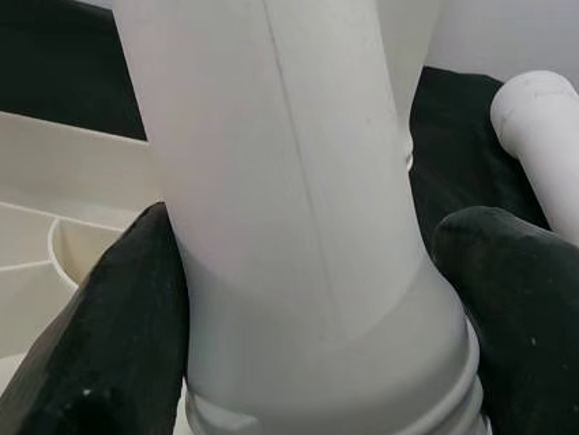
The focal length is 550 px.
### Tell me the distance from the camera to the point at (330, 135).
Maybe 2.8 inches.

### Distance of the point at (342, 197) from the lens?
About 2.8 inches from the camera.

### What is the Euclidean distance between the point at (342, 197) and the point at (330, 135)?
Just about 0.3 inches.

